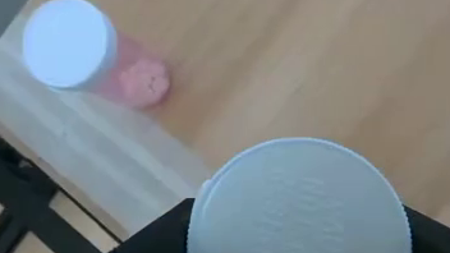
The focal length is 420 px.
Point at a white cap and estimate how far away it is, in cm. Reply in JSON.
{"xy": [69, 33], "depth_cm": 11.6}
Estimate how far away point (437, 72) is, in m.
0.158
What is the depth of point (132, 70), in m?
0.153
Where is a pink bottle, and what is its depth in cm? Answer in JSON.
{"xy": [81, 56], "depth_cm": 11.5}
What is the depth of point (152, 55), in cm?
17.4
